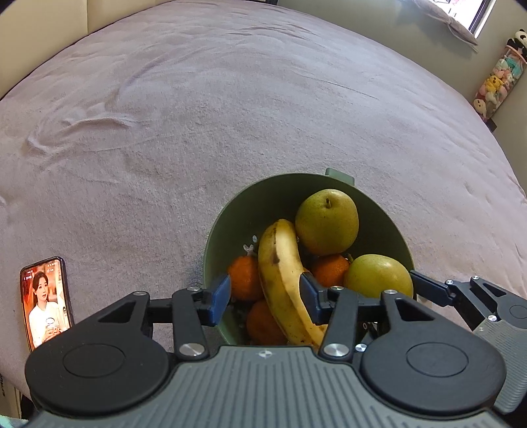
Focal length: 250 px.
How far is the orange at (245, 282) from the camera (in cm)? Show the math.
Actual size ≈ 4.1 cm
Endpoints: (241, 256), (248, 300)
Apparent size = sqrt((248 - 241)^2 + (300 - 256)^2) = 45 px
Distance from the camera = focal length * actual size / apparent size = 250 * 4.1 / 45 = 22.8 cm
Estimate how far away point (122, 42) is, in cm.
50.4
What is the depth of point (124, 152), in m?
0.30
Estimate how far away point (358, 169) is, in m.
0.37
